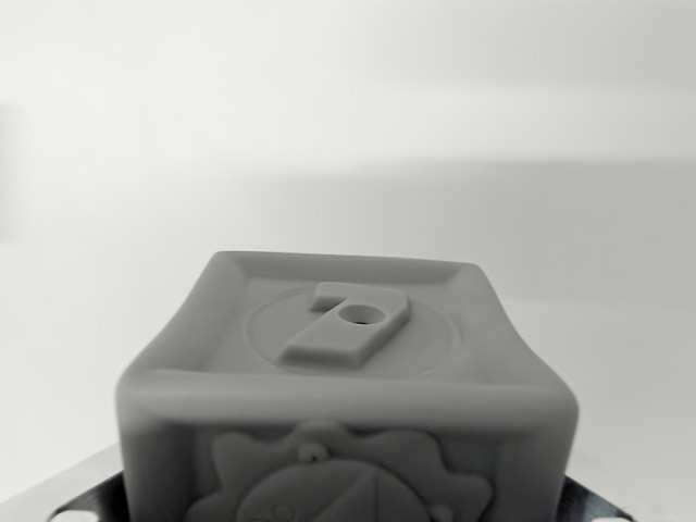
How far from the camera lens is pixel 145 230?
223 mm

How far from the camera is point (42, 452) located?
0.252 meters

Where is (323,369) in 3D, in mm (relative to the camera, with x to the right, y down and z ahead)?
(-5, 15, 78)

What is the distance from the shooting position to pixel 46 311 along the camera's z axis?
0.233 meters

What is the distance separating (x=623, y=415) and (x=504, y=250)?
9.6 centimetres

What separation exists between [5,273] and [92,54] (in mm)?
97

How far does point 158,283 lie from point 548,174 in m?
0.164

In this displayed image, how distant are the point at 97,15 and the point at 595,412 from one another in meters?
0.258

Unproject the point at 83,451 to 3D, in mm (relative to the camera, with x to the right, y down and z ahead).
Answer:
(-124, 86, 252)

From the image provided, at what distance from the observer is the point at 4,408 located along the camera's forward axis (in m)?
0.246

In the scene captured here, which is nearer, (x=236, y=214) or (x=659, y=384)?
(x=236, y=214)

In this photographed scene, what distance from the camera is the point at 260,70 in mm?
206

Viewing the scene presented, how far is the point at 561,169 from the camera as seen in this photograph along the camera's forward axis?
217mm

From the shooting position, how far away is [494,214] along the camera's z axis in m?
0.221

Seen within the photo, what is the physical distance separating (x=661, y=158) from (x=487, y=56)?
0.079 m

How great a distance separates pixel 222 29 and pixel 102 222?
3.50 inches

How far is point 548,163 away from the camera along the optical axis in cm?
21.6

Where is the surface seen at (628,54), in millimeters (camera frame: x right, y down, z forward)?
(100, -77, 205)

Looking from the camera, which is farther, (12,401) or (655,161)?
(12,401)

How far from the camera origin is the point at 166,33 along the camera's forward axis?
202 mm

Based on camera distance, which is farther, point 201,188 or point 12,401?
point 12,401
